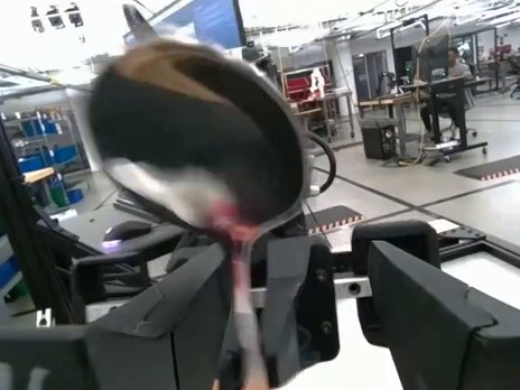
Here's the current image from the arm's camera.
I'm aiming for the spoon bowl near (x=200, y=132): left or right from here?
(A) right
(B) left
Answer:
B
